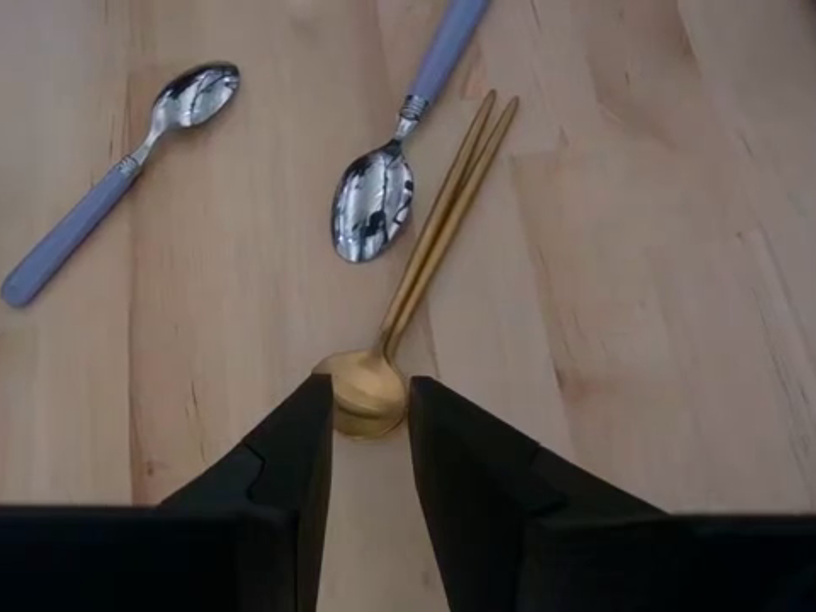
Prompt: If a hand at the photo's centre reaches for the silver spoon near (198, 92), does it go left or right?
Response: left

Prompt: To fix the centring error on the handle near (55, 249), should the camera be rotated left or right?
Response: left

Prompt: If the image were mirrored left-to-right, which side would the handle be on relative to the gold spoon near (368, 379), left or right?
Response: right

Prompt: Suppose the gold spoon near (368, 379) and the silver spoon near (198, 92) swapped spots. In the image, which side of the gold spoon near (368, 379) would the silver spoon near (198, 92) then be on: right or left?
Response: right

Prompt: Trimming the image from the top edge downward, which of the handle or the silver spoon near (198, 92) stays visible longer?
Response: the handle

